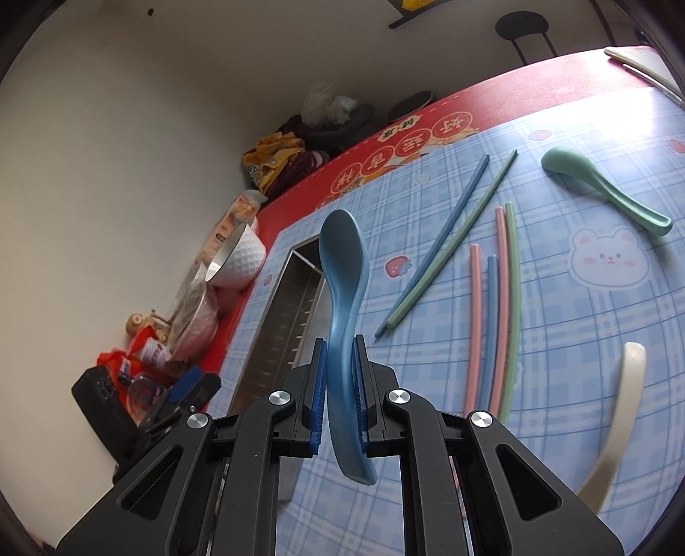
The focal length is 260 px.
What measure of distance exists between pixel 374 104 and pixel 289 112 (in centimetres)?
43.6

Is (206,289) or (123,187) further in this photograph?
(123,187)

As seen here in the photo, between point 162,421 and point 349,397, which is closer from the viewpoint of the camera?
point 349,397

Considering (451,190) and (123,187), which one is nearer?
(451,190)

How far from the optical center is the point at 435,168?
11.29 inches

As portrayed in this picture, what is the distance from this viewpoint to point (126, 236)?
2.040ft

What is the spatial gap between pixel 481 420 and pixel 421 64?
124.3 centimetres

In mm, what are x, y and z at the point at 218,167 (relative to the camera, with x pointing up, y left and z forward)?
(472, 479, 913)

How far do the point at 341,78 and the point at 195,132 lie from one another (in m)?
0.683

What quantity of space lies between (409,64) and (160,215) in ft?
3.747

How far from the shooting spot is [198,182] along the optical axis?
844 millimetres

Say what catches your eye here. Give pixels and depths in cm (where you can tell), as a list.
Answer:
- holder (278,324): 30.0 cm
- cream spoon (620,410)
- blue spoon (342,256): 13.9 cm
- green spoon (600,188)

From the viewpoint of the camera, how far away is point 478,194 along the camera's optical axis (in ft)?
0.713

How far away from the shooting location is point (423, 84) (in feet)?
2.826

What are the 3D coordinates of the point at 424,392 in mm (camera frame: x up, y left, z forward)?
(-72, -58, 160)

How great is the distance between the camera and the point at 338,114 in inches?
35.35

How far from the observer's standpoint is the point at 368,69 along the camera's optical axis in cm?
86.8

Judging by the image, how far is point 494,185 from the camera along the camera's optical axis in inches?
7.98
